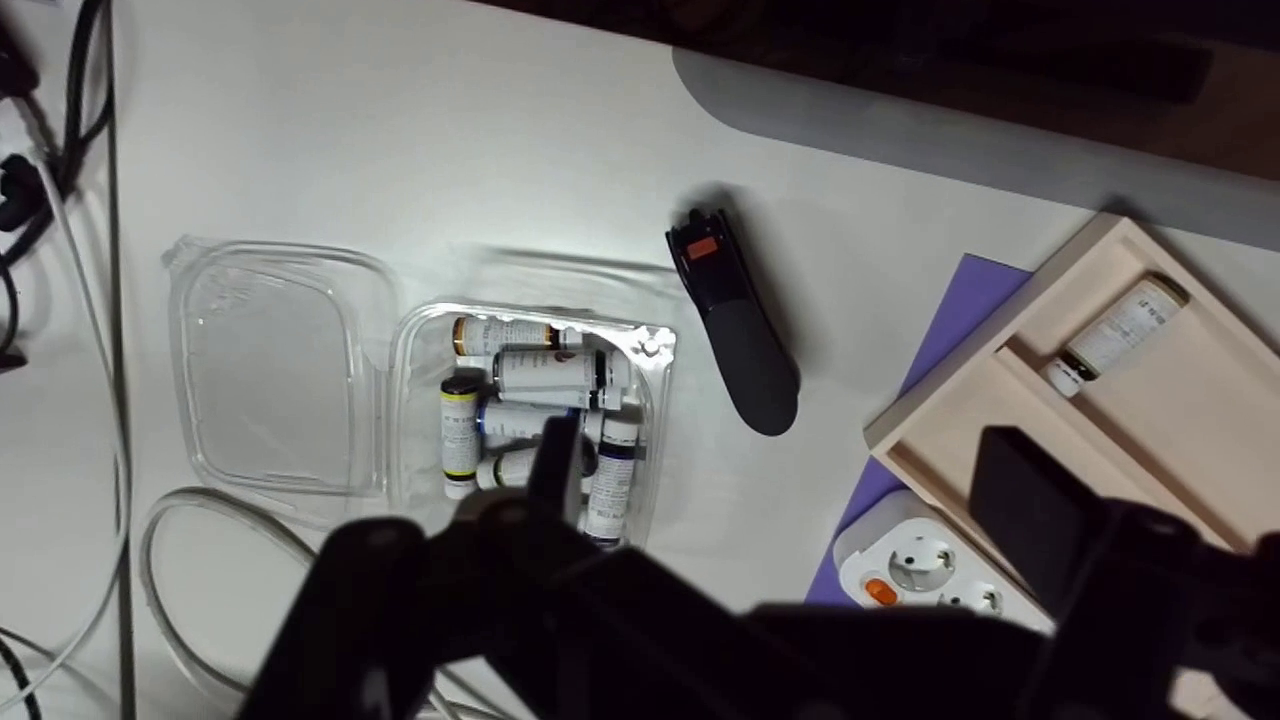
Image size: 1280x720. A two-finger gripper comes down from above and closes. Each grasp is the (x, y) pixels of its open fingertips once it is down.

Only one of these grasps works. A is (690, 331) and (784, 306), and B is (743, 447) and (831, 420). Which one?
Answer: A

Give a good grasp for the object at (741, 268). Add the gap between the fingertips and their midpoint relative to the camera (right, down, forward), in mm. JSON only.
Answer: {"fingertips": [[691, 337], [780, 299]], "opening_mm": 54, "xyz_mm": [52, -25, 412]}

